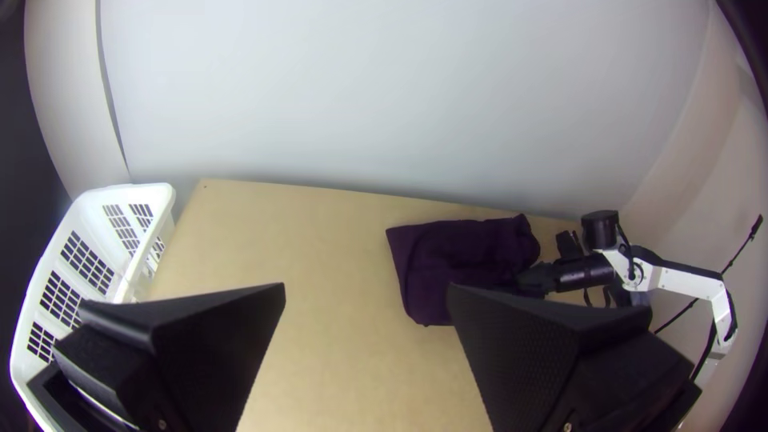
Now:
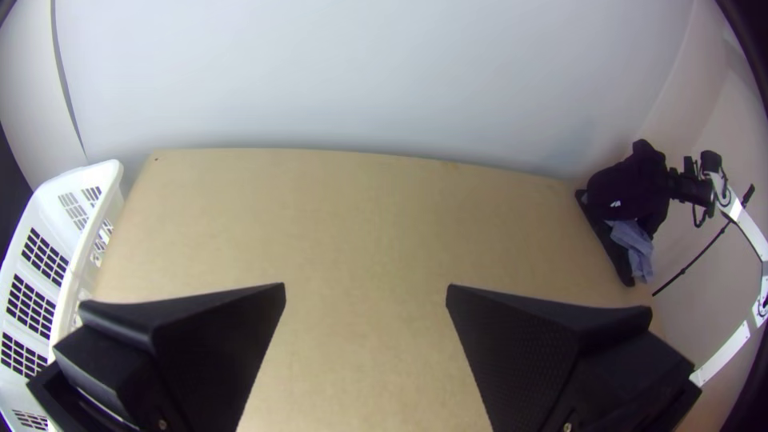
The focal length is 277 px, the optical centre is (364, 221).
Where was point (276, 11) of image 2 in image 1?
[314, 58]
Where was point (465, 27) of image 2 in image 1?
[483, 77]
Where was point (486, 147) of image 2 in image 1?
[499, 186]
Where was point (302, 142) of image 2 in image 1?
[332, 177]
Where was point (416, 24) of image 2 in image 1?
[439, 75]
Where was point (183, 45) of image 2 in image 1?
[226, 80]
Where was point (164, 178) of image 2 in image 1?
[208, 203]
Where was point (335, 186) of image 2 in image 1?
[362, 222]
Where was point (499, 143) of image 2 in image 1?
[512, 183]
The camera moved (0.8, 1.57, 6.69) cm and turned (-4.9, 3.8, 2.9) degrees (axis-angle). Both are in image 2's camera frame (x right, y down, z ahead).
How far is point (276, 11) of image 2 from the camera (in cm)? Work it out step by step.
Same point in image 1: (314, 58)
Lens distortion: too large to triangulate
Depth by eye ≈ 35.6 cm
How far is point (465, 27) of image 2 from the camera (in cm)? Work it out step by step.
Same point in image 1: (483, 77)
Lens distortion: too large to triangulate
Depth by eye ≈ 41.0 cm
